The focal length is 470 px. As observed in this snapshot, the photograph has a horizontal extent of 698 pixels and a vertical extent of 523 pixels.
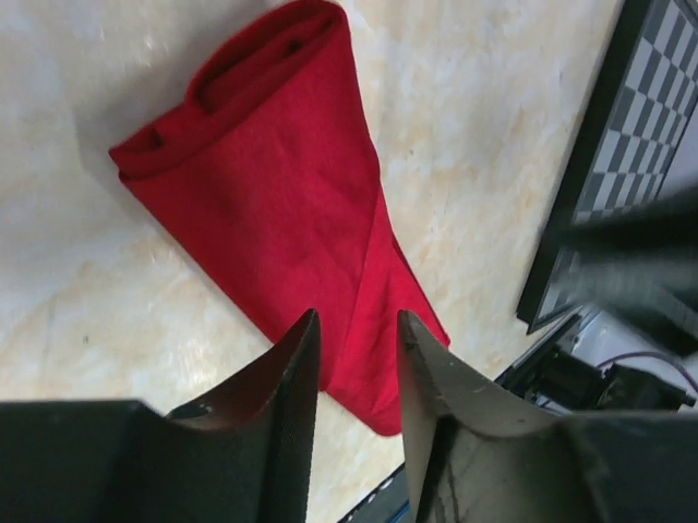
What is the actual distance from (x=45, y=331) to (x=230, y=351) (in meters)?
0.076

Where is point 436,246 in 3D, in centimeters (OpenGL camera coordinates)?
(5.6, 0.9, -30.0)

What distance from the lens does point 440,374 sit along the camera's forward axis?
0.305ft

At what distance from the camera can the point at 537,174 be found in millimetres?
367

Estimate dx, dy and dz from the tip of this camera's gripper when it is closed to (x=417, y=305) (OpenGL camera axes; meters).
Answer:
(0.039, -0.008, -0.140)

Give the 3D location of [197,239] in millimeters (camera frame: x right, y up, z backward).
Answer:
(-50, 7, -158)

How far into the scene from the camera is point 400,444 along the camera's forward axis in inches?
15.01

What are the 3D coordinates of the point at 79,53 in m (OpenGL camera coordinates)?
(-0.072, 0.056, -0.127)

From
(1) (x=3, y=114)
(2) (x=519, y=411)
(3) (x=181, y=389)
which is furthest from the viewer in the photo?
(3) (x=181, y=389)

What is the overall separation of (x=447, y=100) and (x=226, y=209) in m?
0.150

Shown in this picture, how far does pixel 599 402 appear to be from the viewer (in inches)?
20.23

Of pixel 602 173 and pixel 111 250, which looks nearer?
pixel 111 250

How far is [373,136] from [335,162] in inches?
1.89

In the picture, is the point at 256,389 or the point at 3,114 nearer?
the point at 256,389

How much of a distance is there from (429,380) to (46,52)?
12.5 cm

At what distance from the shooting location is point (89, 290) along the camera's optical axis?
15.4 centimetres

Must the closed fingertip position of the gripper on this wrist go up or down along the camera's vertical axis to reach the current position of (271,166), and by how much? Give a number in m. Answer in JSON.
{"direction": "up", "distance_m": 0.051}

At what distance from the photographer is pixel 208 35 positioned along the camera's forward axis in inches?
5.85

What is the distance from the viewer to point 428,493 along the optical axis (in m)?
0.081

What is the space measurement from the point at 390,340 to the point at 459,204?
9.9cm

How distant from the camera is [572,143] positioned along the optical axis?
394 mm

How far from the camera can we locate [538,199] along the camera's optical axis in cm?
38.7

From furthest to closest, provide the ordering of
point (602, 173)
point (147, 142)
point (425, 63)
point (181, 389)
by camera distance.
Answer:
point (602, 173)
point (425, 63)
point (181, 389)
point (147, 142)

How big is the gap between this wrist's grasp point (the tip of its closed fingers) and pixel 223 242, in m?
0.054

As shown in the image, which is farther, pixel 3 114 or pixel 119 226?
pixel 119 226

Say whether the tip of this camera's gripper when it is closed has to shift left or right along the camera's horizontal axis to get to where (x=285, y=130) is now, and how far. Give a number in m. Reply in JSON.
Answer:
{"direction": "left", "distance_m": 0.024}

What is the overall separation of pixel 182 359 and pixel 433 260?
0.559ft
